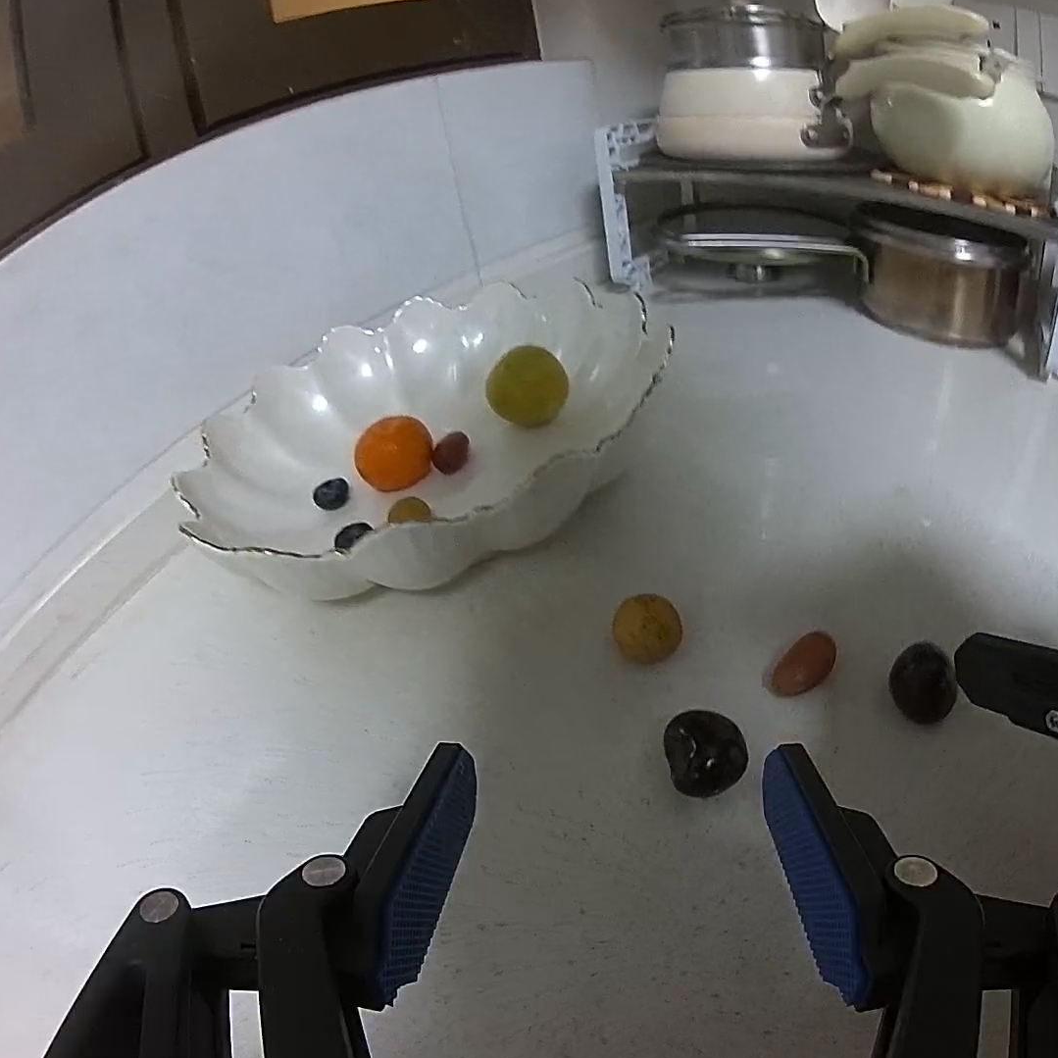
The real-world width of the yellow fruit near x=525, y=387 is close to 5 centimetres.
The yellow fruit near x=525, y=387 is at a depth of 33 centimetres.
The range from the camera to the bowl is 34 centimetres.
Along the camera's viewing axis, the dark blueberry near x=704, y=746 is 19 centimetres out.
